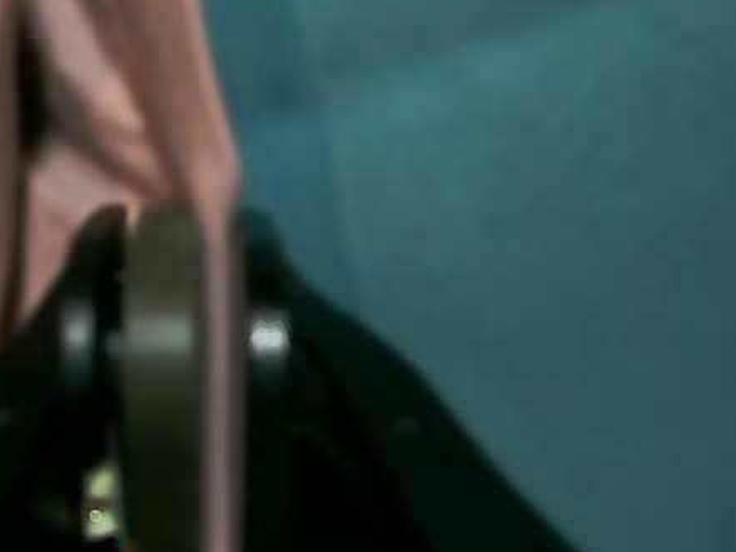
ok so the point at (66,348) and the point at (721,218), which one is further away from the camera in this shot The point at (721,218).
Looking at this photo, is the point at (480,316) or the point at (0,398) farther from where the picture was taken? The point at (480,316).
Estimate the camera's range to the point at (275,77). About 0.126 m.
Depth reading at the point at (634,59)? About 0.112 m.
If I'm looking through this camera, how far away is the point at (700,201)? About 0.110 m.
